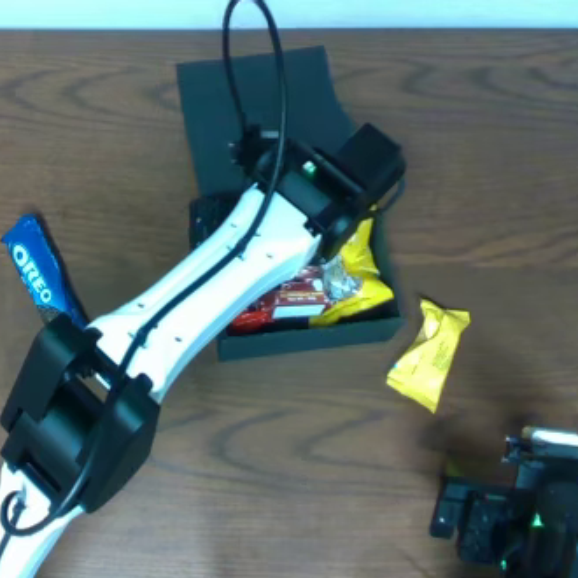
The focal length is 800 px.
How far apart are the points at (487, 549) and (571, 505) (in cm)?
14.1
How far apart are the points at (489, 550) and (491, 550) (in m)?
0.001
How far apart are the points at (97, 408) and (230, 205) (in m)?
0.27
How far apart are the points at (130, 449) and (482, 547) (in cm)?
38.2
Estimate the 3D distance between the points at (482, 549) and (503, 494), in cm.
5.3
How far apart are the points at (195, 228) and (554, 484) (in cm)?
37.4
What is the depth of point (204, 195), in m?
0.76
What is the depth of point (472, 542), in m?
0.70
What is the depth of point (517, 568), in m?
0.64
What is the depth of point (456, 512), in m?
0.72
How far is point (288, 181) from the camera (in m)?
0.57
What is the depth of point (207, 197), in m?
0.76
